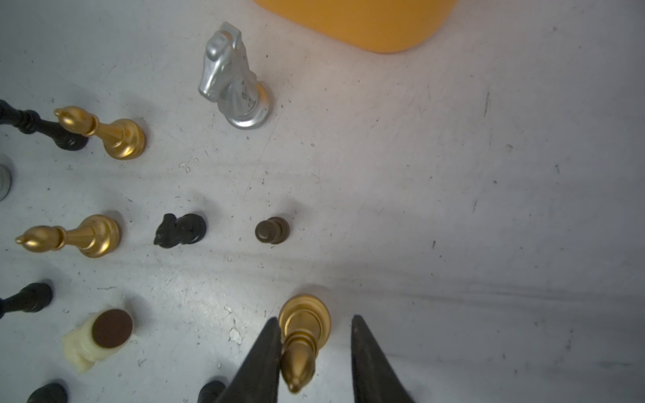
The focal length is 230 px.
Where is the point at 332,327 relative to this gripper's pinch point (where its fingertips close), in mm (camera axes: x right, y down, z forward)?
(10, 18, 37)

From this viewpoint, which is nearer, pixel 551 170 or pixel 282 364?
pixel 282 364

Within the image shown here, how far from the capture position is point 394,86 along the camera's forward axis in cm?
14.2

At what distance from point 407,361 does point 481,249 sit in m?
0.073

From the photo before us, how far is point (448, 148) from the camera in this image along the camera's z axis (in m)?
0.136

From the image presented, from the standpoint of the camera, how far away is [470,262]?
0.425 ft

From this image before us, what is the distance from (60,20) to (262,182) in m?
0.193

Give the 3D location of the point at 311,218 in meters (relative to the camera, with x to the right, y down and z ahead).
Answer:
(-0.001, 0.010, 0.138)

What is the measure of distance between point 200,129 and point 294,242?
9.3 centimetres

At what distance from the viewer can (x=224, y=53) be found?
0.102 meters

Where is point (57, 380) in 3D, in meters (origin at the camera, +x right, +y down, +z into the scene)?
(-0.159, 0.104, 0.141)

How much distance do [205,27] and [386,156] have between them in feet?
0.490

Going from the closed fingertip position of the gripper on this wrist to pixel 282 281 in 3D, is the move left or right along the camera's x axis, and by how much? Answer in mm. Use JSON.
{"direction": "left", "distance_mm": 19}

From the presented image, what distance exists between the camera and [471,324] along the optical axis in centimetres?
12.6

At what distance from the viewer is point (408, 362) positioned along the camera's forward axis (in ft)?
0.417

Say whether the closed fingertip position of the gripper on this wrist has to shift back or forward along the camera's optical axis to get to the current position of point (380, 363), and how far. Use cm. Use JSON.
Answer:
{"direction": "back", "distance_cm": 2.7}

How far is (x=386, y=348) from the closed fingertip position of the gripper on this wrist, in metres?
0.060

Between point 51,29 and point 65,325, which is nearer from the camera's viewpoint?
point 65,325

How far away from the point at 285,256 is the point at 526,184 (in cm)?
14.7

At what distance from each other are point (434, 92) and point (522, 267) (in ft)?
0.352

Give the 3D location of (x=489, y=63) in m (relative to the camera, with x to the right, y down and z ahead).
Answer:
(0.109, -0.079, 0.139)

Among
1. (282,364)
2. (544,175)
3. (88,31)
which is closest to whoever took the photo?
(282,364)

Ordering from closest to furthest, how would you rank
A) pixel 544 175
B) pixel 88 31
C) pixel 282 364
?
pixel 282 364, pixel 544 175, pixel 88 31

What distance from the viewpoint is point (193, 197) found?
0.477ft

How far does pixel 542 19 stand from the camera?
0.139 metres

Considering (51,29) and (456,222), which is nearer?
(456,222)

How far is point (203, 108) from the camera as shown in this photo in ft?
0.494
